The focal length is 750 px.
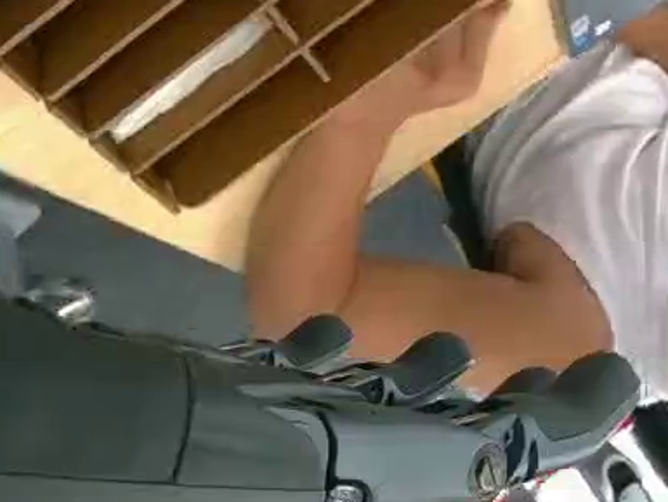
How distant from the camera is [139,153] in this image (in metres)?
0.360

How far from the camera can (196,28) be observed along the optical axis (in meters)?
0.337

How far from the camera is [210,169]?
0.375 metres

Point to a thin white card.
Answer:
[188,77]

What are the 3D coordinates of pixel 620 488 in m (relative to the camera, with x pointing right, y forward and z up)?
(0.675, 1.745, -0.559)

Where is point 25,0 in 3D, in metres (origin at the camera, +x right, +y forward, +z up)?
(-0.126, 0.314, 0.103)

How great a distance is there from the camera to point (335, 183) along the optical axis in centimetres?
59.4

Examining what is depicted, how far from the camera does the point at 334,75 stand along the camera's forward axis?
359mm

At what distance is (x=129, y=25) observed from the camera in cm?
32.1

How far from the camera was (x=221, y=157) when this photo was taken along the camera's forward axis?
1.227ft

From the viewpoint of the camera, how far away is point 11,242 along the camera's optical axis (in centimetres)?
172.3
